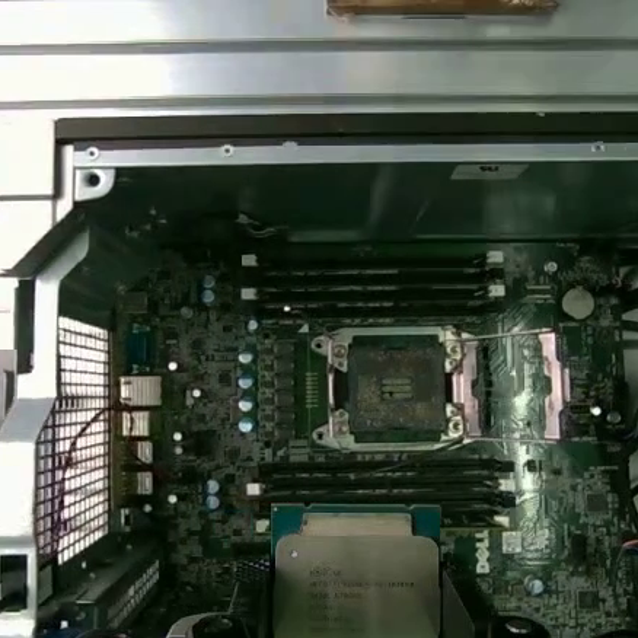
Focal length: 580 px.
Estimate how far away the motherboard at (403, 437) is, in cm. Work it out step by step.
True size ≈ 29.5 cm
Edge pixels: (119, 424), (612, 448)
Apparent size = √((612 - 119)² + (448 - 424)²) = 494 px
Distance from the camera = focal length · true size / apparent size = 580 · 29.5 / 494 = 34.6 cm
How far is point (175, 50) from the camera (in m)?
0.392
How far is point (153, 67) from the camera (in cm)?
39.1
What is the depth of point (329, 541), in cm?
15.1
